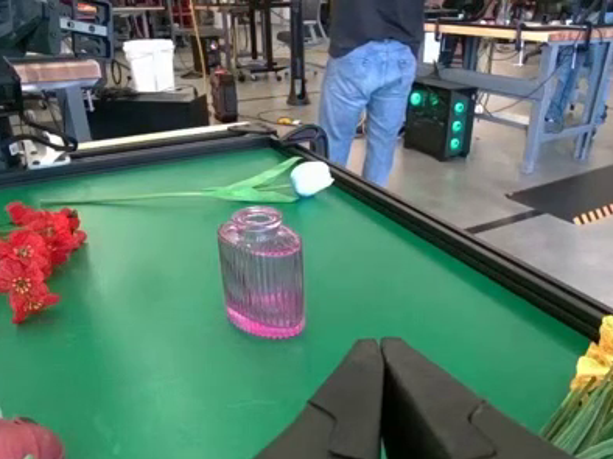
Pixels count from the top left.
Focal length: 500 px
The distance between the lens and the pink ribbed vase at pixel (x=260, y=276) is 0.340 metres.
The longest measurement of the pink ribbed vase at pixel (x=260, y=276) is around 0.093 metres.
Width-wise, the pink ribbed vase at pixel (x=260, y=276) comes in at 0.057 metres.
